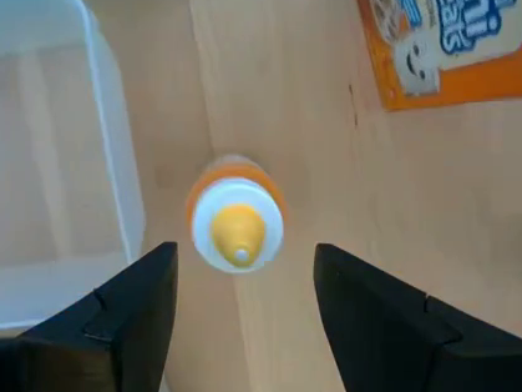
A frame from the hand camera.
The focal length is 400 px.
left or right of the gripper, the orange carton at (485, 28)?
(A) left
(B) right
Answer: (B)
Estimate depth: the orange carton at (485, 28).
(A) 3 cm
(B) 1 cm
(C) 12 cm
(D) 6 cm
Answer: (C)
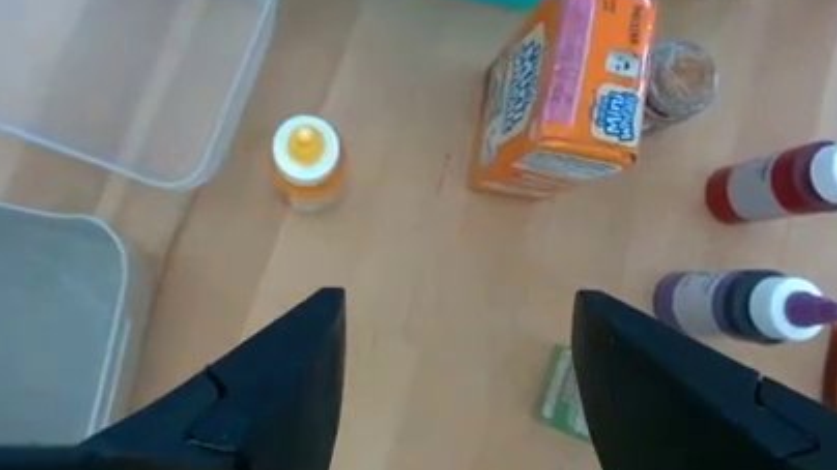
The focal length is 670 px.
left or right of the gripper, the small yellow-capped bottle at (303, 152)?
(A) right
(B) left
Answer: (B)
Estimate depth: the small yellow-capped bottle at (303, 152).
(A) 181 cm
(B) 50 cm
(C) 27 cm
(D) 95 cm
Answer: (C)
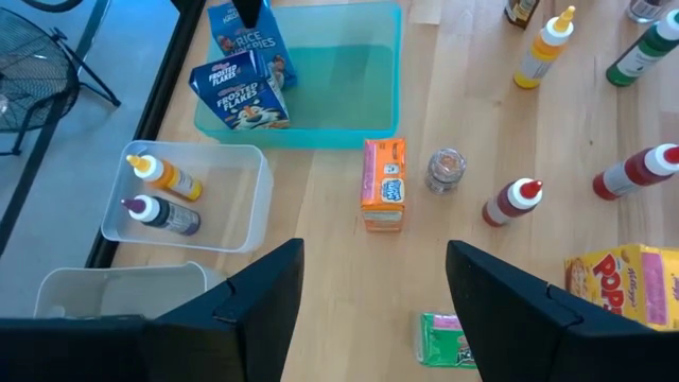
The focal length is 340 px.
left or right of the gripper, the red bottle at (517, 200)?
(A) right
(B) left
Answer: (A)
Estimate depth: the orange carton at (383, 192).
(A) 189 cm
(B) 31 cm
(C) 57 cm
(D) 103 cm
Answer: (B)
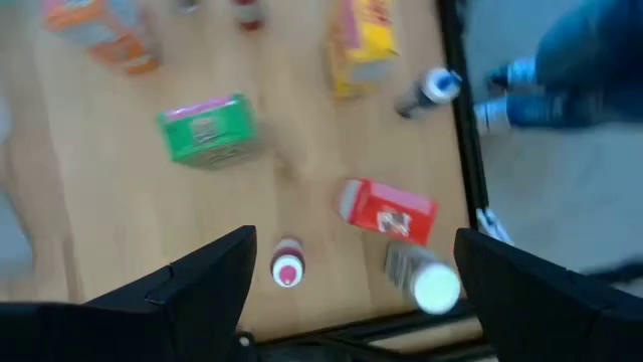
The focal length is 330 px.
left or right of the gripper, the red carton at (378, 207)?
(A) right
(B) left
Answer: (A)
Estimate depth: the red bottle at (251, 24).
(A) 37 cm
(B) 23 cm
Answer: (A)
